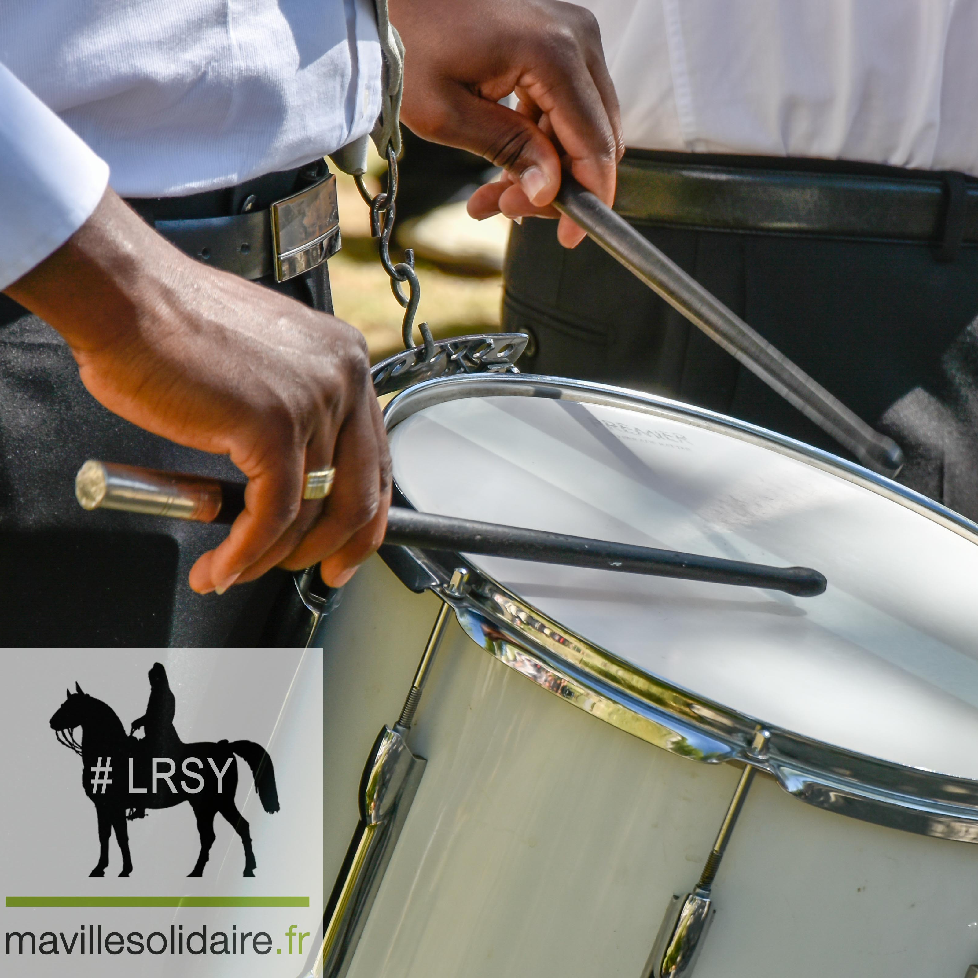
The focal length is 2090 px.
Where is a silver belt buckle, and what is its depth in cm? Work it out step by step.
Position in the image: (306, 229)
Edges: (281, 280), (331, 175)
Size in the image = √((331 - 281)² + (280 - 175)²) = 116 px
Physical size ≈ 5.2 cm
Depth = focal length · physical size / size in the image = 2090 · 5.2 / 116 = 93.7 cm
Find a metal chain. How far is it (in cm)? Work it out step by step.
Position in the image: (397, 267)
Edges: (386, 147), (424, 359)
Size in the image = √((424 - 386)² + (359 - 147)²) = 215 px
Physical size ≈ 10.6 cm
Depth = focal length · physical size / size in the image = 2090 · 10.6 / 215 = 103.0 cm
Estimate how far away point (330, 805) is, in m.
0.897
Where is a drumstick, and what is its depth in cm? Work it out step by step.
Position in the image: (433, 531)
Edges: (75, 478), (826, 584)
Size in the image = √((826 - 75)² + (584 - 478)²) = 758 px
Physical size ≈ 30.4 cm
Depth = focal length · physical size / size in the image = 2090 · 30.4 / 758 = 83.8 cm
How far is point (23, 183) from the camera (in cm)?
75.6
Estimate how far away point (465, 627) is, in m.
0.862
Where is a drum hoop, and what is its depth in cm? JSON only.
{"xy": [796, 749], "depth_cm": 85.3}
